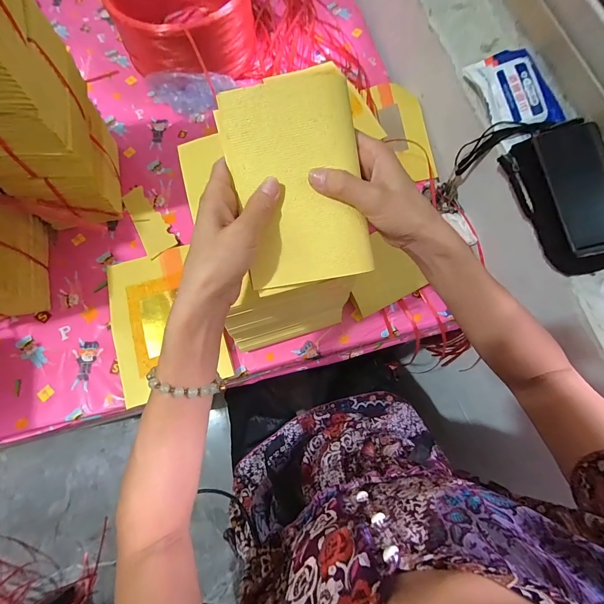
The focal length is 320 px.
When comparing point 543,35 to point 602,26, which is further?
point 543,35

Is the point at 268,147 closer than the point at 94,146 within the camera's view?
Yes

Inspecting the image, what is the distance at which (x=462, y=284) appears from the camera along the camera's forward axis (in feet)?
1.027

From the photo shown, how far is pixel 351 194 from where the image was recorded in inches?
10.05

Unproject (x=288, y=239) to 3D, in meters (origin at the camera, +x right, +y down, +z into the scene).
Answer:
(-0.012, -0.054, 0.274)

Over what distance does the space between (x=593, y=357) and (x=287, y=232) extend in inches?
16.03

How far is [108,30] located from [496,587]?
1063 mm

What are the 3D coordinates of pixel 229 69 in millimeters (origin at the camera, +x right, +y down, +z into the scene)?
(-145, -466, 635)

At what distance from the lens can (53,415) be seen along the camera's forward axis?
18.74 inches

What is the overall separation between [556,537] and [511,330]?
17.4 cm

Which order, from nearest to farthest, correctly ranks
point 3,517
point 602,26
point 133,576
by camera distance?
1. point 133,576
2. point 602,26
3. point 3,517

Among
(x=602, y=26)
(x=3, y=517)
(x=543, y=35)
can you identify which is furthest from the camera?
(x=3, y=517)

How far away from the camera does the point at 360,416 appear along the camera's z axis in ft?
1.976

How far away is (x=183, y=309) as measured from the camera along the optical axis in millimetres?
234

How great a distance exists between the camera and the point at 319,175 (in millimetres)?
258

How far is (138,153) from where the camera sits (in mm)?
613

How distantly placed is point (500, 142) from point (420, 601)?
0.535 m

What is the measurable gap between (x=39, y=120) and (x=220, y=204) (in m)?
0.283

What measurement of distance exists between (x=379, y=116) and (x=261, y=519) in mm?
757

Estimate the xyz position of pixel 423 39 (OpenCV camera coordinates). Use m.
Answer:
(0.215, -0.464, 0.560)

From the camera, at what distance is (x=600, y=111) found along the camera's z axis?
16.09 inches

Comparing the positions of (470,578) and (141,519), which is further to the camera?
(141,519)

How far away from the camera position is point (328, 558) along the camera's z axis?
0.247 meters
